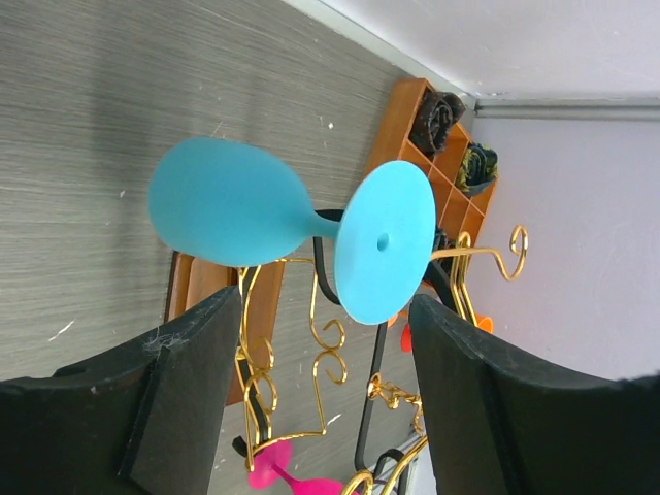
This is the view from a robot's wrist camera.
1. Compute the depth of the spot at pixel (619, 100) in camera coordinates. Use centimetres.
Around 64 cm.
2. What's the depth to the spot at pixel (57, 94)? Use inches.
11 in or so.
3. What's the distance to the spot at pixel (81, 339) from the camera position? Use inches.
Looks like 13 in.
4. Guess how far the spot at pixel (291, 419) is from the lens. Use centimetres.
58 cm.
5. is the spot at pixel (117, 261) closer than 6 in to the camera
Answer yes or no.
no
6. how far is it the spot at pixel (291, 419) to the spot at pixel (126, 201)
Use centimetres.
The distance is about 39 cm.
